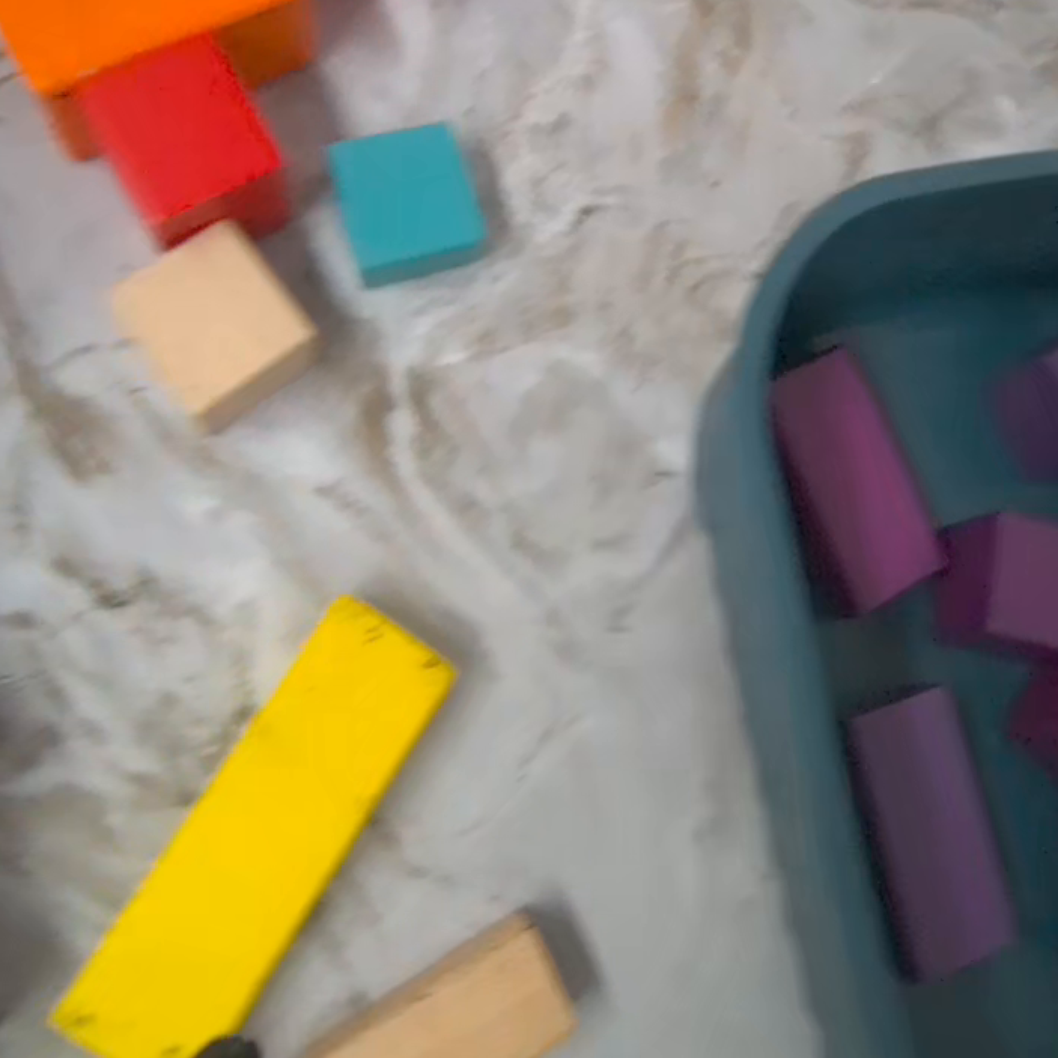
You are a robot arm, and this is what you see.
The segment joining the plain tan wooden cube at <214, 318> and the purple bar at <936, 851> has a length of 19.5 centimeters.
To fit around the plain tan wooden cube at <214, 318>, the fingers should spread 3.0 centimeters.
